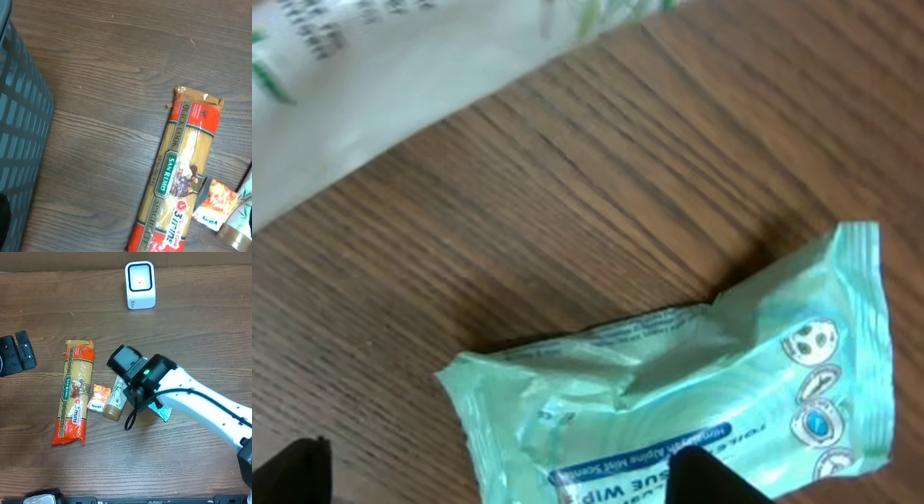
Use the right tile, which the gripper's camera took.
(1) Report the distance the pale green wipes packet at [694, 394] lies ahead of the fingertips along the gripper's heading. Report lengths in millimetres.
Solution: 61 mm
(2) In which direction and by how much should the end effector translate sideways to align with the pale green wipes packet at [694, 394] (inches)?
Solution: 2.0 in to the right
